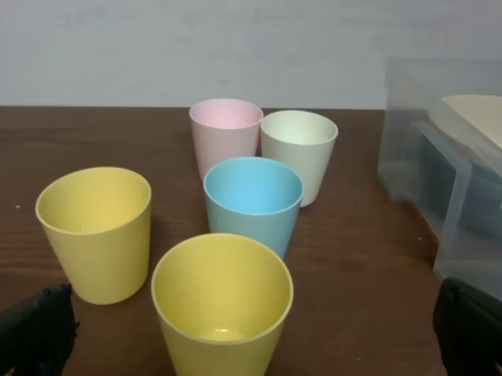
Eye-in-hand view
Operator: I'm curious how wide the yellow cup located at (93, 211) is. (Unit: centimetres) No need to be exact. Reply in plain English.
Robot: About 7 cm across.
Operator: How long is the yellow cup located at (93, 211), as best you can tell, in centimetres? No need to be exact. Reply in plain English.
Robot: close to 10 cm
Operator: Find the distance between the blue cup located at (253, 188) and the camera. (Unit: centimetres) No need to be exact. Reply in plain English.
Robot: Its depth is about 32 cm.
